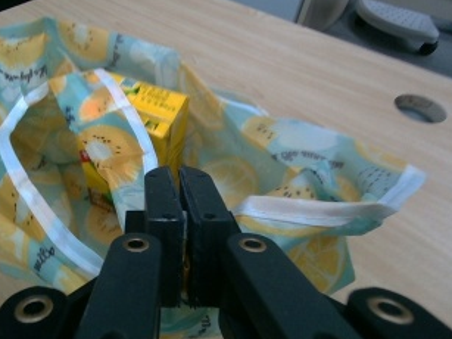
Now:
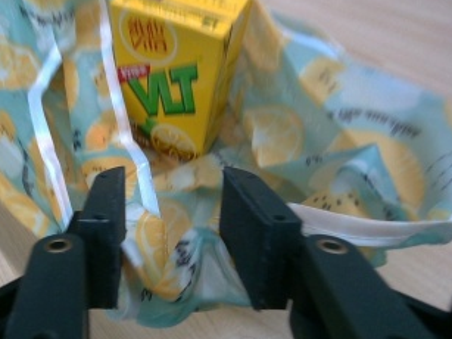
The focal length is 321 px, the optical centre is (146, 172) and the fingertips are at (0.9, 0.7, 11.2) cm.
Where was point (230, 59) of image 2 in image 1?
[175, 144]
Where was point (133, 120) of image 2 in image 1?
[96, 190]
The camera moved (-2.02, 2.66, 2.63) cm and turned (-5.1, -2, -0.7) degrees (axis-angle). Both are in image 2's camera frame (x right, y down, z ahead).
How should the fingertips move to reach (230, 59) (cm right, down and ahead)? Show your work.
Same point in image 1: (175, 144)
Lens distortion: small
With the camera's turn undone = (175, 144) rotated by (5.1, 2, 0.7) degrees = (187, 115)
Disparity in y = 115 - 59 = 56 px
Pixels from centre = 115 - 172 = -57 px
Depth = (focal length · move down - pixels from centre · move ahead) / disparity = (321 · 2.66 - (-57) · 2.63) / 56 = (853.86 - (-149.91)) / 56 = 1003.77 / 56 = 17.9 cm
Right of the camera = (x - centre x) · depth / focal length = (230 - 146) · 17.9 / 321 = 4.7 cm
Down from the camera = (y - centre y) · depth / focal length = (59 - 172) · 17.9 / 321 = -6.3 cm
Offset = (right, down, depth) - fingertips = (4.7, -6.3, 17.9) - (0.9, 0.7, 11.2) = (3.8, -7.0, 6.7) cm
Between the fingers? no
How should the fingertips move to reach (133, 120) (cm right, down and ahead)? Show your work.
Same point in image 1: (96, 190)
Lens distortion: small
With the camera's turn undone = (96, 190) rotated by (5.1, 2, 0.7) degrees = (107, 161)
Disparity in y = 161 - 120 = 41 px
Pixels from centre = 161 - 172 = -11 px
Depth = (focal length · move down - pixels from centre · move ahead) / disparity = (321 · 2.66 - (-11) · 2.63) / 41 = (853.86 - (-28.93)) / 41 = 882.79 / 41 = 21.5 cm
Right of the camera = (x - centre x) · depth / focal length = (133 - 146) · 21.5 / 321 = -0.9 cm
Down from the camera = (y - centre y) · depth / focal length = (120 - 172) · 21.5 / 321 = -3.5 cm
Offset = (right, down, depth) - fingertips = (-0.9, -3.5, 21.5) - (0.9, 0.7, 11.2) = (-1.8, -4.2, 10.3) cm
Between the fingers? no
